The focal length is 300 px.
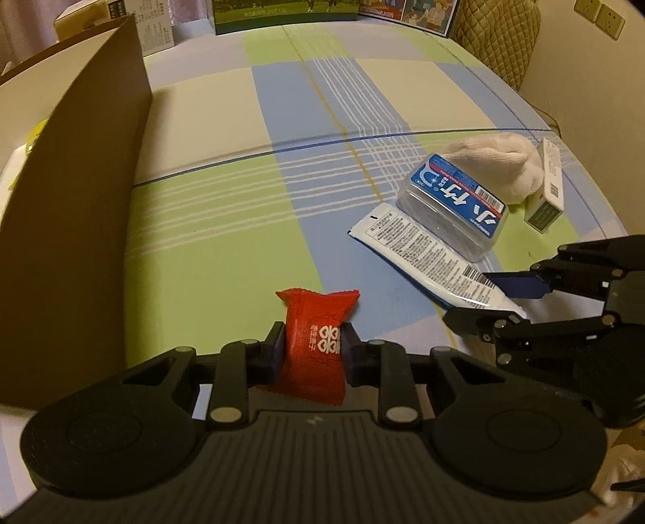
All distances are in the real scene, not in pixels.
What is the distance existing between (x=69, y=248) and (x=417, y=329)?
0.212 meters

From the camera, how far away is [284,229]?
0.215m

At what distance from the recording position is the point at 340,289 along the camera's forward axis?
196 millimetres

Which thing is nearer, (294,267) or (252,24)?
(294,267)

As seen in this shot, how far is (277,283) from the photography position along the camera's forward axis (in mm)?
194

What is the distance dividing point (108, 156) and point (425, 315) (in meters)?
0.253

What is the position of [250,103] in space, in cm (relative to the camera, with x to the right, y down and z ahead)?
(-7.1, -16.1, 28.6)

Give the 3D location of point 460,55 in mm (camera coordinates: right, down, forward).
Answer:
(280, -387, 437)

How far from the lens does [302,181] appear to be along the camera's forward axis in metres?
0.239

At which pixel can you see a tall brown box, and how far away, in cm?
[68,201], 11.6 cm

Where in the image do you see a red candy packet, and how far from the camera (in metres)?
(318, 322), 0.143 metres

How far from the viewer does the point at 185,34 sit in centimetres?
39.0

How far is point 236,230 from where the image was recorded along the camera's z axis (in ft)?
0.695

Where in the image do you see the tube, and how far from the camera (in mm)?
[419, 253], 204 mm

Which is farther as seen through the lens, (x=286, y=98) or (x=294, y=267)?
(x=286, y=98)

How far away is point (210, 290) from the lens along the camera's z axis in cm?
18.7

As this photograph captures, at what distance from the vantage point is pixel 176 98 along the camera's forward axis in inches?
11.35

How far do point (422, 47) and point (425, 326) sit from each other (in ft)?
1.634

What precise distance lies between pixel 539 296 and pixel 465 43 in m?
0.751

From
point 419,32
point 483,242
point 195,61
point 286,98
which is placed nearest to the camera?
point 483,242
